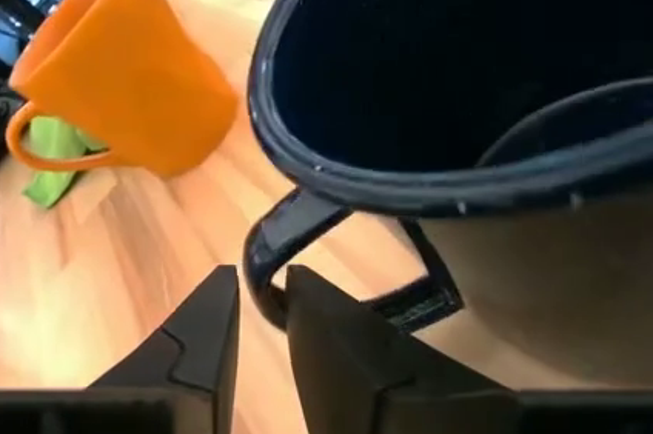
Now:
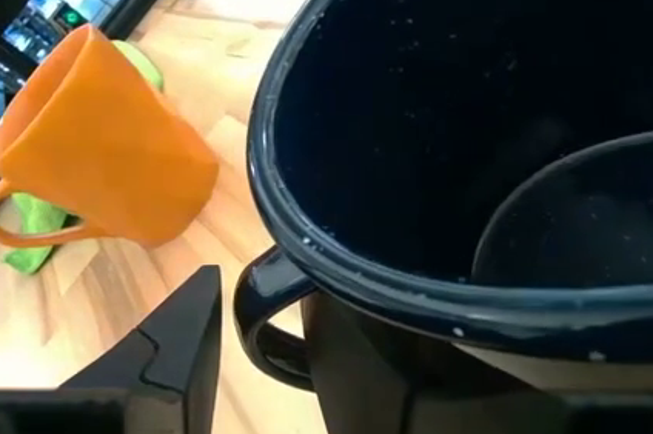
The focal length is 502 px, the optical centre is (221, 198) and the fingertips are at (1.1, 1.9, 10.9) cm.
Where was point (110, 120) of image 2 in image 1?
[136, 46]
